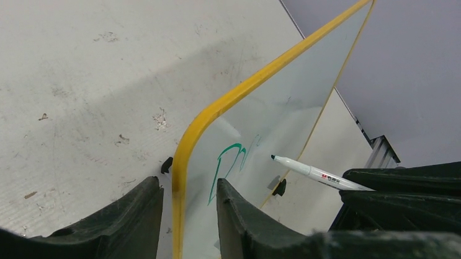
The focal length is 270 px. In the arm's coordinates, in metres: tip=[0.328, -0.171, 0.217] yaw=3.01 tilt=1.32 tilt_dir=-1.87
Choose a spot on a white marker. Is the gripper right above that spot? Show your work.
White marker: pixel (315, 173)
Where the gripper would land: (187, 182)
Error right in the image: about 0.115 m
Error up in the image: about 0.024 m
Image right, in the arm's axes = (cos(yaw), sin(yaw)) = (cos(3.01), sin(3.01)) = (-0.991, 0.131)
Image up, in the arm's axes = (-sin(yaw), cos(yaw)) = (-0.131, -0.991)
Move = error right * image right + error up * image up = 0.115 * (-0.991, 0.131) + 0.024 * (-0.131, -0.991) = (-0.117, -0.009) m
Target = tip + move = (0.328, -0.171) + (-0.117, -0.009) = (0.211, -0.180) m
Distance to move = sqrt((-0.117)^2 + (-0.009)^2) = 0.117 m
Lined up (within 0.02 m)? 0.117 >= 0.02, so no
